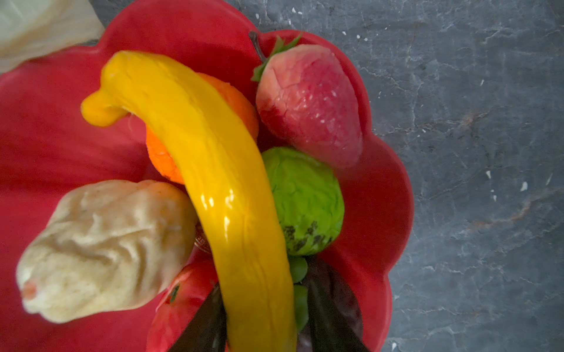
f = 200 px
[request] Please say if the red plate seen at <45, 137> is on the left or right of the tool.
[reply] My answer: left.
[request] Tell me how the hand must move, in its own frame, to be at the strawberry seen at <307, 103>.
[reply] The hand-frame displacement from the fingertips to the strawberry seen at <307, 103> is 2.0 cm to the right, 7.4 cm up and 3.8 cm forward.
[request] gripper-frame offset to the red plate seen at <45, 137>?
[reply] Measured from the fingertips in gripper coordinates, the red plate seen at <45, 137> lies 12.4 cm to the left, 5.6 cm up and 4.8 cm forward.
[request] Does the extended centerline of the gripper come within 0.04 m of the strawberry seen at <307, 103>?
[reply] No.
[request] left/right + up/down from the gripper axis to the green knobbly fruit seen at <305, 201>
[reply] You'd move 1.9 cm to the right and 3.0 cm up.
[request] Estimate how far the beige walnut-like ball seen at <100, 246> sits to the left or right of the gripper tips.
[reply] About 7.1 cm to the left.
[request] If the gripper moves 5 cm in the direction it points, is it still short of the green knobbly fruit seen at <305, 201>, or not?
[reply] No.
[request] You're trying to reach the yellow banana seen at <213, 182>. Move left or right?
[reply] The yellow banana seen at <213, 182>? left.
